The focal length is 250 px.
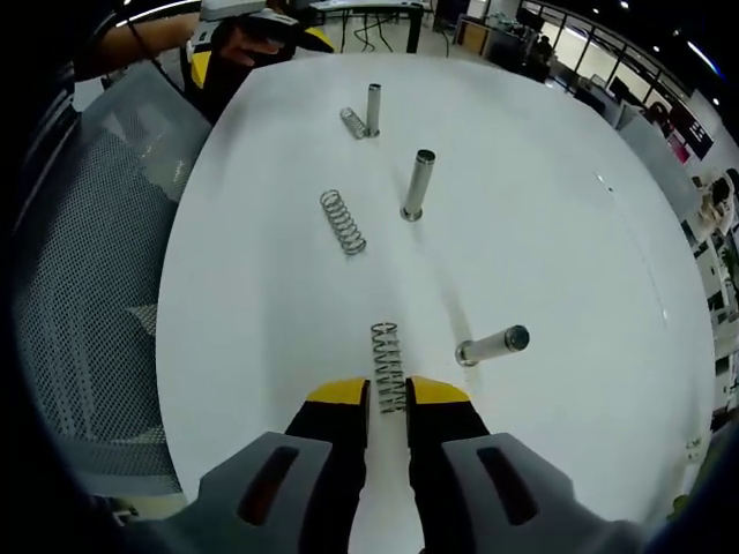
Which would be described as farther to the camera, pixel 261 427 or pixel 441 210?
pixel 441 210

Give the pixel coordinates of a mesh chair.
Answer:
[105,266]

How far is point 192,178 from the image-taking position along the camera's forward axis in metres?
0.20

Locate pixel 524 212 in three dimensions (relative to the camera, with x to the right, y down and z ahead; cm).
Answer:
(13.6, -5.8, 19.4)

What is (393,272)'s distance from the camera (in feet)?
0.53

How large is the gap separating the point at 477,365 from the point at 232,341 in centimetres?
15.5

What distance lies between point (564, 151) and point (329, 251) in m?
0.39

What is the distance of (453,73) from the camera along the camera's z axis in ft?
1.21

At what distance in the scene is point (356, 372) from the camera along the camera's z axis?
0.13m

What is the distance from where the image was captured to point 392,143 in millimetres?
223

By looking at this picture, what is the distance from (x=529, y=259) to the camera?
172 mm

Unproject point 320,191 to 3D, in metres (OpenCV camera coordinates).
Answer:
(-0.048, -0.069, 0.189)

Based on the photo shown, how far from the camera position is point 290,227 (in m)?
0.17

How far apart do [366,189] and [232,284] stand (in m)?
0.13

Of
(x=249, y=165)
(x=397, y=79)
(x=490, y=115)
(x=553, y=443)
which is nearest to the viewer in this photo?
(x=553, y=443)

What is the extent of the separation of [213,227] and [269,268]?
7.5 cm

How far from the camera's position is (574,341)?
0.14m

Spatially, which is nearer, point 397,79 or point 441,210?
point 441,210
